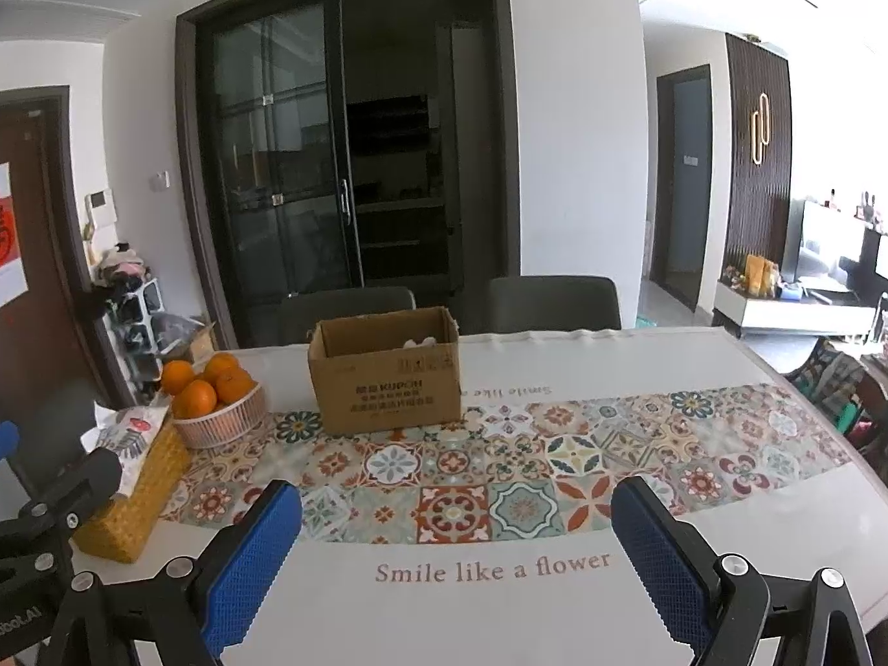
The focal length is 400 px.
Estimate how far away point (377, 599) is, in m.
0.387
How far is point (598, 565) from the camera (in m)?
0.407
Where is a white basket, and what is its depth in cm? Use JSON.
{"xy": [227, 424], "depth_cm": 61.4}
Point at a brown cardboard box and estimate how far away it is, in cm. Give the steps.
Position in the image: (371, 383)
Opposite edges: (312, 379), (458, 362)
Apparent size = sqrt((458 - 312)**2 + (379 - 362)**2) = 147 px
Physical size ~ 22.5 cm
Depth = focal length * physical size / apparent size = 400 * 22.5 / 147 = 61.2 cm
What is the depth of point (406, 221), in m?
1.901
